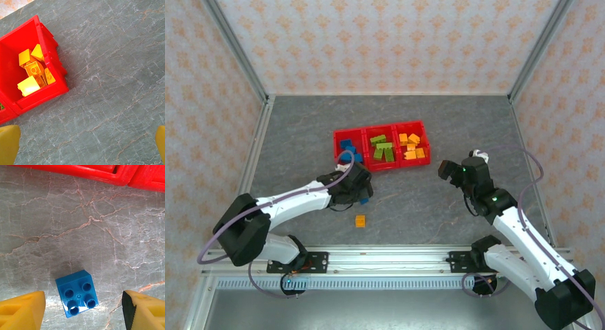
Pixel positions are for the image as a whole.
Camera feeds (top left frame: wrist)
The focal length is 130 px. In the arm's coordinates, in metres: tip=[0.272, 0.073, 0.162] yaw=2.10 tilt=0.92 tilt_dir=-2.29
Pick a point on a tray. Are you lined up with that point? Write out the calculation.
Tray: at (45, 93)
Spot straight below the gripper: (122, 135)
Gap right in the image ~ -0.129 m
Gap up in the image ~ 0.075 m
Image right, in the arm's axes = (cos(yaw), sin(yaw)) = (cos(2.10), sin(2.10)) = (-0.505, 0.863)
Image up, in the arm's axes = (-sin(yaw), cos(yaw)) = (-0.863, -0.505)
Move = gap right * image right + gap up * image up = -0.129 * (-0.505, 0.863) + 0.075 * (-0.863, -0.505) = (0.000, -0.149) m
Goal = tip + move = (0.272, 0.073) + (0.000, -0.149) = (0.272, -0.076) m
Length of the move = sqrt(0.000**2 + (-0.149)**2) = 0.149 m
Lined up (within 0.02 m)? 0.149 >= 0.02, so no
